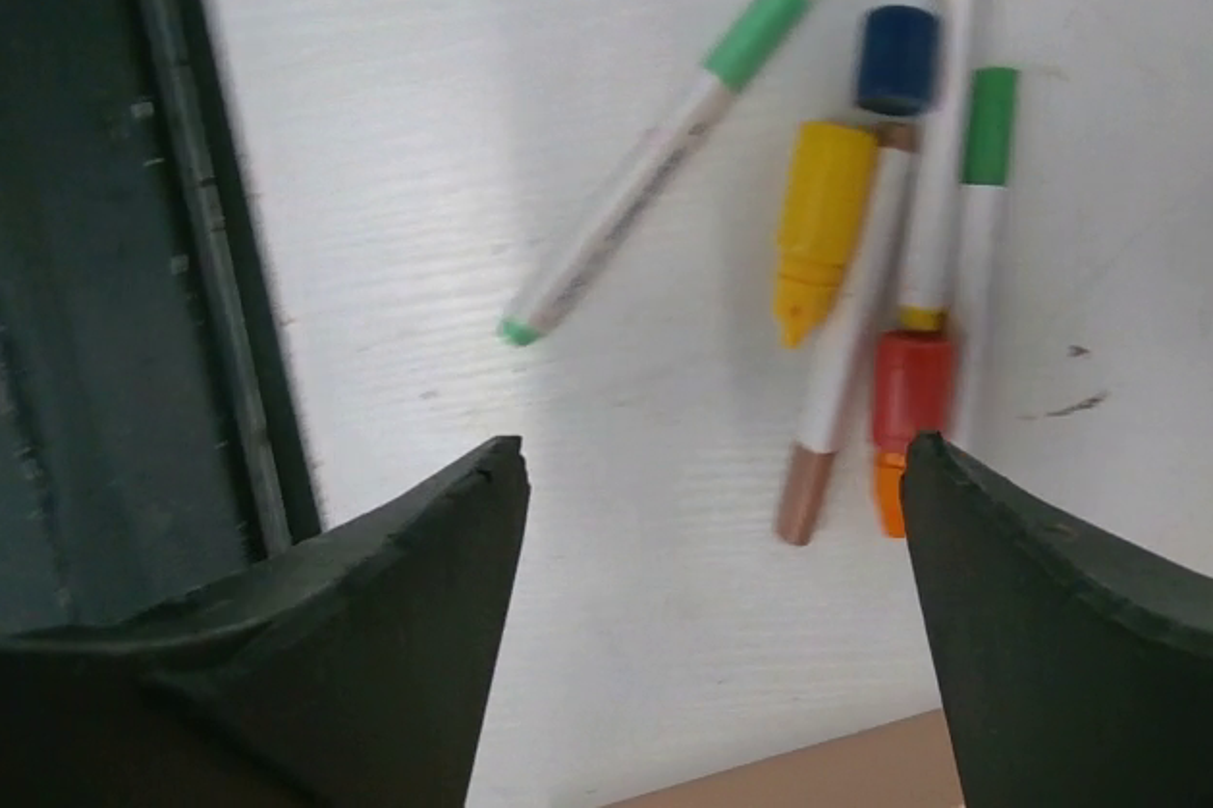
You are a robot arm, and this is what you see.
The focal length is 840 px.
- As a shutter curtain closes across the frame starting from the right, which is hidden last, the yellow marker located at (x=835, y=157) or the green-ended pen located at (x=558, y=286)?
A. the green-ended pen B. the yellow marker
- A
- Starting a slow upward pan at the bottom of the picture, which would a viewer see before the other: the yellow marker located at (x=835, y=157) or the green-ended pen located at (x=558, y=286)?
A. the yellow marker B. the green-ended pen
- B
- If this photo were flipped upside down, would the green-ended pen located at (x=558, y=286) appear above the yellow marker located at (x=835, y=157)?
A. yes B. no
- A
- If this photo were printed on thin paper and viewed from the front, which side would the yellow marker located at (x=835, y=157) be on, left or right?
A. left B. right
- B
